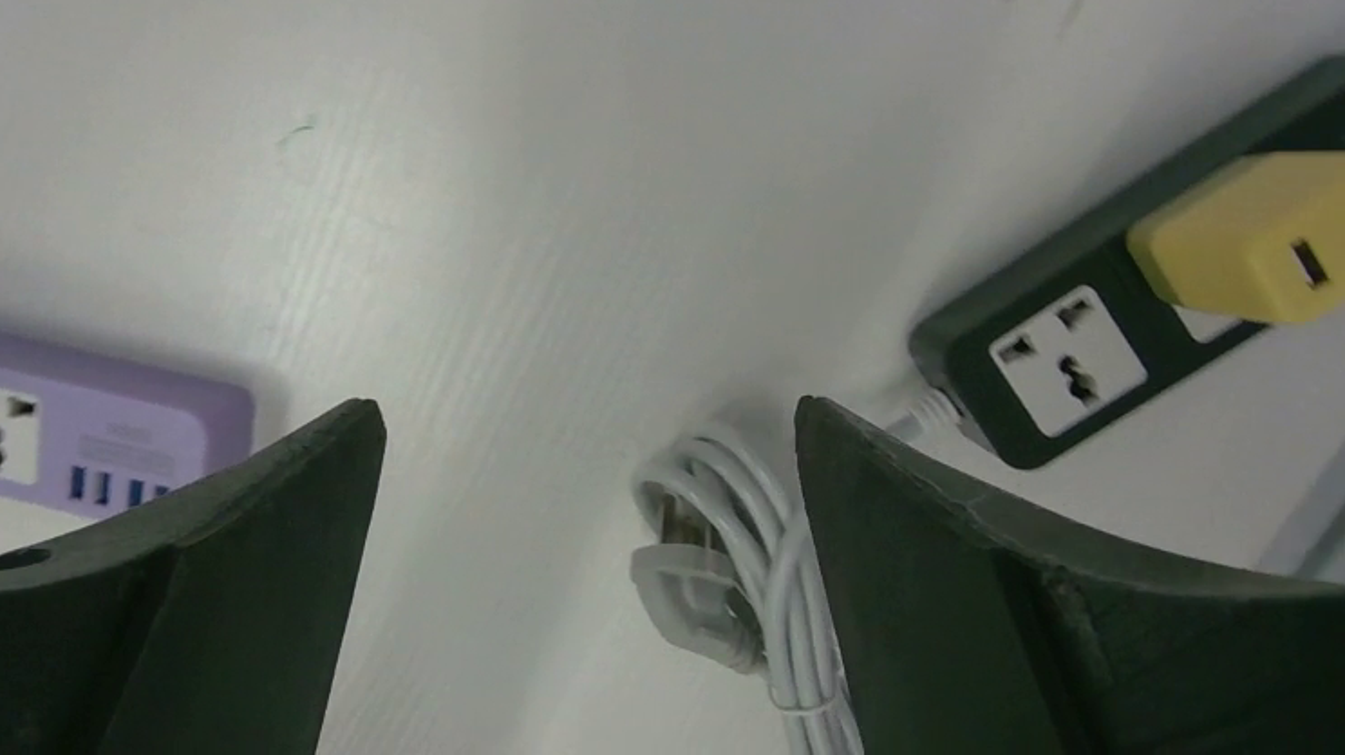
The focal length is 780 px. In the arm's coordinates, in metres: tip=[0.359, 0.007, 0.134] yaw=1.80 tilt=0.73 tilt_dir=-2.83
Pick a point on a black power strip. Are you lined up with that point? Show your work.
Black power strip: at (1056, 344)
Spot straight below the gripper: (613, 313)
Offset right in the picture ≈ 0.132 m
Offset up in the picture ≈ -0.002 m
Picture right, in the arm's axes = (cos(yaw), sin(yaw)) = (cos(1.80), sin(1.80)) = (-0.227, 0.974)
Picture up, in the arm's axes = (-sin(yaw), cos(yaw)) = (-0.974, -0.227)
Move = offset right × picture right + offset up × picture up = 0.132 × (-0.227, 0.974) + (-0.002) × (-0.974, -0.227) = (-0.028, 0.129) m
Target = tip + move = (0.359, 0.007) + (-0.028, 0.129) = (0.331, 0.136) m
Distance to move = √((-0.028)² + 0.129²) = 0.132 m
Lined up (within 0.02 m)? 0.132 ≥ 0.02, so no
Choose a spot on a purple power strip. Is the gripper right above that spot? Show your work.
Purple power strip: at (76, 430)
Spot straight below the gripper: (613, 313)
Offset right in the picture ≈ -0.185 m
Offset up in the picture ≈ -0.040 m
Picture right, in the arm's axes = (cos(yaw), sin(yaw)) = (cos(1.80), sin(1.80)) = (-0.227, 0.974)
Picture up, in the arm's axes = (-sin(yaw), cos(yaw)) = (-0.974, -0.227)
Move = offset right × picture right + offset up × picture up = -0.185 × (-0.227, 0.974) + (-0.040) × (-0.974, -0.227) = (0.081, -0.171) m
Target = tip + move = (0.359, 0.007) + (0.081, -0.171) = (0.440, -0.164) m
Distance to move = √(0.081² + (-0.171)²) = 0.189 m
Lined up (within 0.02 m)? 0.189 ≥ 0.02, so no
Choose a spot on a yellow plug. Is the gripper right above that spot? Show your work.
Yellow plug: at (1248, 250)
Spot straight below the gripper: (613, 313)
Offset right in the picture ≈ 0.152 m
Offset up in the picture ≈ 0.029 m
Picture right, in the arm's axes = (cos(yaw), sin(yaw)) = (cos(1.80), sin(1.80)) = (-0.227, 0.974)
Picture up, in the arm's axes = (-sin(yaw), cos(yaw)) = (-0.974, -0.227)
Move = offset right × picture right + offset up × picture up = 0.152 × (-0.227, 0.974) + 0.029 × (-0.974, -0.227) = (-0.063, 0.141) m
Target = tip + move = (0.359, 0.007) + (-0.063, 0.141) = (0.296, 0.148) m
Distance to move = √((-0.063)² + 0.141²) = 0.154 m
Lined up (within 0.02 m)? 0.154 ≥ 0.02, so no
